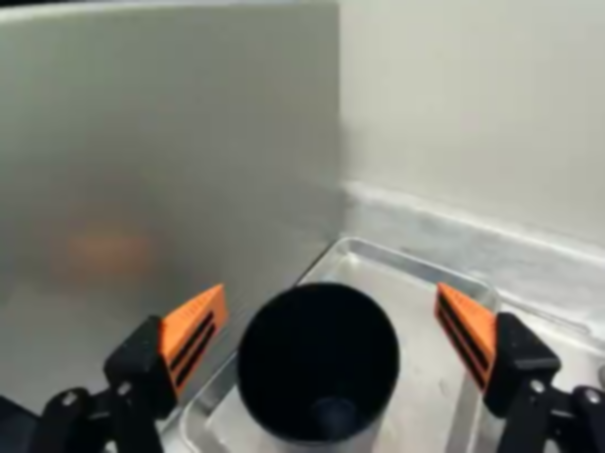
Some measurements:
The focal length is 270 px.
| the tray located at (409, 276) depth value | 38.6 centimetres. |
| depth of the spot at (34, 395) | 15.4 centimetres. |
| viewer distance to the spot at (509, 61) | 24.9 centimetres. |
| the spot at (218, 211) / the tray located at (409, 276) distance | 29.4 centimetres. |
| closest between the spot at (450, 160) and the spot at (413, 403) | The spot at (413, 403). |
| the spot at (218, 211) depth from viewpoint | 22.1 centimetres. |
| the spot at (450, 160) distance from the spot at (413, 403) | 28.9 centimetres. |
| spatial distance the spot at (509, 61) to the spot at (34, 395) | 45.0 centimetres. |
